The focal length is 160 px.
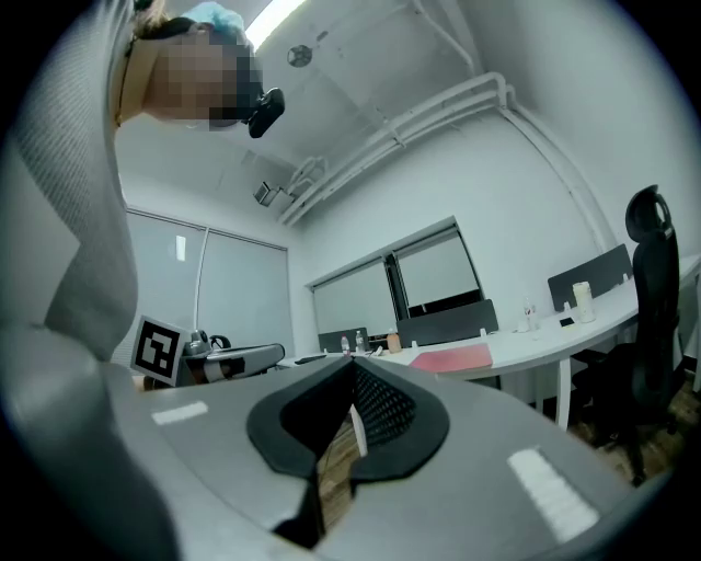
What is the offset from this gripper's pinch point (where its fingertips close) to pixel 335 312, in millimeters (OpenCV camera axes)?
(-232, 406, 2033)

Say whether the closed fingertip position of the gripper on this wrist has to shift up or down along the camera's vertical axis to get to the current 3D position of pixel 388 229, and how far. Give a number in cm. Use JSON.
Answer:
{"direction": "up", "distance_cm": 55.5}

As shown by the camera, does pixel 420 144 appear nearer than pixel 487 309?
No

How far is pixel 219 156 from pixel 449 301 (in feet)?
12.119

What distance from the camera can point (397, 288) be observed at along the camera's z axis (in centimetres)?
174.5

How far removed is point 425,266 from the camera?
1557 mm

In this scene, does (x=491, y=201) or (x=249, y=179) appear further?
(x=249, y=179)

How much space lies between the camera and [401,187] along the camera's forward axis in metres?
1.633

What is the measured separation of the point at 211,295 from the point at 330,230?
166.5 centimetres

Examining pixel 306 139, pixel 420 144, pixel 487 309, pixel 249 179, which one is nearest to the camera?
pixel 487 309

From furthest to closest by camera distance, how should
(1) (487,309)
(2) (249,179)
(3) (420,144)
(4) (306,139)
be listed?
(2) (249,179)
(4) (306,139)
(3) (420,144)
(1) (487,309)

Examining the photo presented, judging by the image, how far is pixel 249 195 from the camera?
2129mm

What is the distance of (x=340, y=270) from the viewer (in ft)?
6.760

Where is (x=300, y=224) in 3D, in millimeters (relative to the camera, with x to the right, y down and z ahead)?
(-919, -930, 2714)

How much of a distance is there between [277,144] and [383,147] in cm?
165.1

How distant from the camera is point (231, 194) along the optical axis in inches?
75.25

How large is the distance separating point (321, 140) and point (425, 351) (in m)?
2.849

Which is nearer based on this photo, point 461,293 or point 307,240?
point 461,293

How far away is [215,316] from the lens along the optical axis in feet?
4.704

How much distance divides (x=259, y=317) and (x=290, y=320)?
427mm

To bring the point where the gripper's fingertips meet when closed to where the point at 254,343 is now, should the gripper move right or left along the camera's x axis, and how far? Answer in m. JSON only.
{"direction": "left", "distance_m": 1.125}

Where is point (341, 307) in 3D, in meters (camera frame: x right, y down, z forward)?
(-0.163, 0.377, 2.095)

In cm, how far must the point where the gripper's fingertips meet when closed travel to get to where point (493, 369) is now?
78.3

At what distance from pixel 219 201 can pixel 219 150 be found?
1059 millimetres

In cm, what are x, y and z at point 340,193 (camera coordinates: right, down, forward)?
(-20.0, -122.4, 224.3)

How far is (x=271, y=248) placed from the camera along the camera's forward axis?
2193 millimetres

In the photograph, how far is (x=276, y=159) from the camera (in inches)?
89.38
